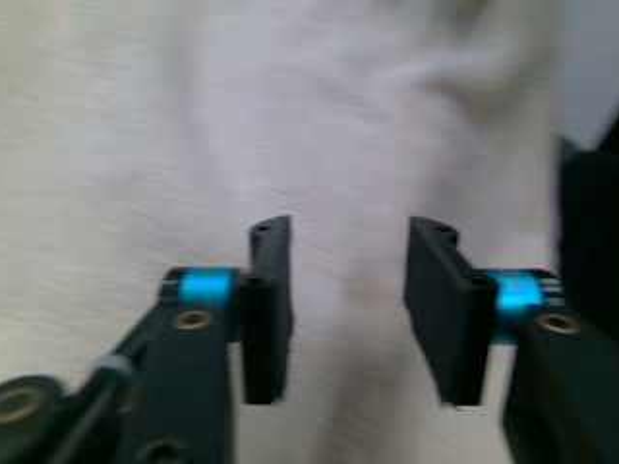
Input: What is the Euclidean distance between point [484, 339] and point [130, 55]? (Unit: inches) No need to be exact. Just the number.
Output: 7
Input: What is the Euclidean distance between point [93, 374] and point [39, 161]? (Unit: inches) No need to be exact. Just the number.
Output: 5
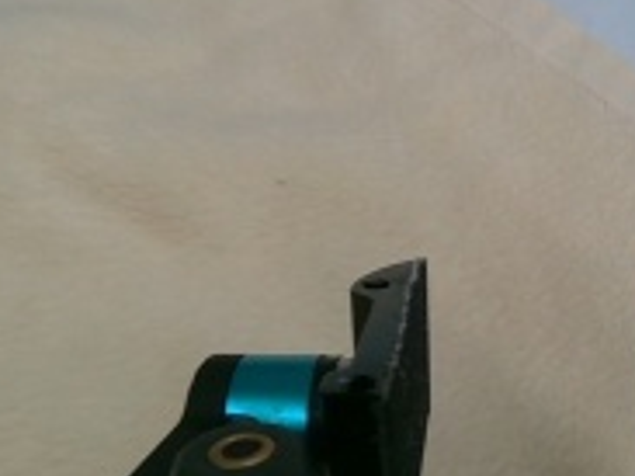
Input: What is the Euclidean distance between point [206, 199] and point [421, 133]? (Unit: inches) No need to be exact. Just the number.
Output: 2
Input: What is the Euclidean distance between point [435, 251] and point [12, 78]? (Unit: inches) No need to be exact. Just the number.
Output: 5
